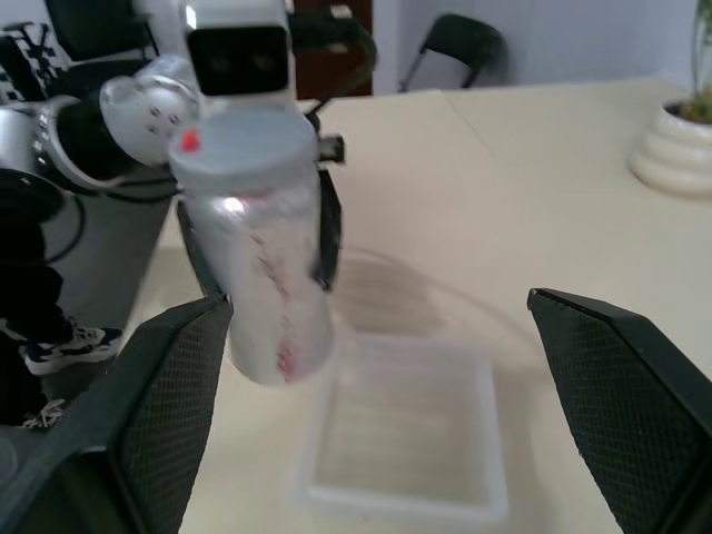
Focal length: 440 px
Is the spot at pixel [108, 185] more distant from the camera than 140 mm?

Yep

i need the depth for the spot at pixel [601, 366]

~75 mm

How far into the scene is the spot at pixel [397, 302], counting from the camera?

~364 mm

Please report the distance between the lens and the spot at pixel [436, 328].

~343 mm

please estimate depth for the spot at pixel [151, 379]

~63 mm

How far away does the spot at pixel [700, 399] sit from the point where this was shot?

~59 mm

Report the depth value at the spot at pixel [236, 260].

~154 mm

